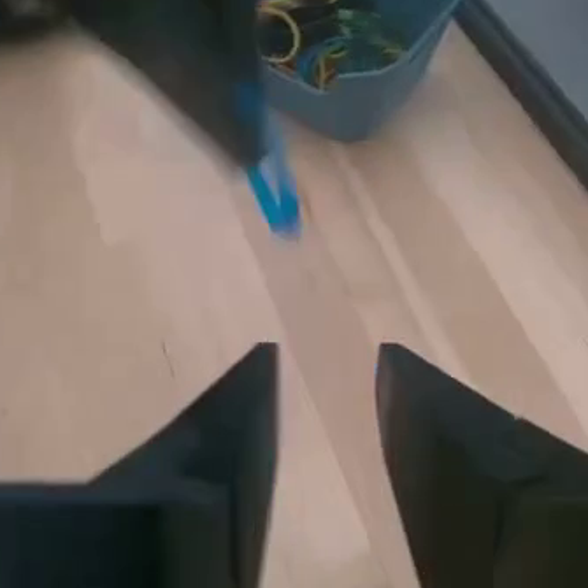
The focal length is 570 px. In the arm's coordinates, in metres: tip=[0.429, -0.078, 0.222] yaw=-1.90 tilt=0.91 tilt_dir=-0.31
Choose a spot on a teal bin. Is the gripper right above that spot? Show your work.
Teal bin: at (336, 107)
Going straight down, the gripper lands at: (295, 541)
Offset right in the picture ≈ 0.034 m
Offset up in the picture ≈ 0.267 m
Picture right, in the arm's axes = (cos(yaw), sin(yaw)) = (cos(-1.90), sin(-1.90)) = (-0.323, -0.946)
Picture up, in the arm's axes = (-sin(yaw), cos(yaw)) = (0.946, -0.323)
Move = offset right × picture right + offset up × picture up = 0.034 × (-0.323, -0.946) + 0.267 × (0.946, -0.323) = (0.242, -0.118) m
Goal = tip + move = (0.429, -0.078) + (0.242, -0.118) = (0.671, -0.196) m
Length of the move = √(0.242² + (-0.118)²) = 0.269 m
Lined up (within 0.02 m)? 0.269 ≥ 0.02, so no
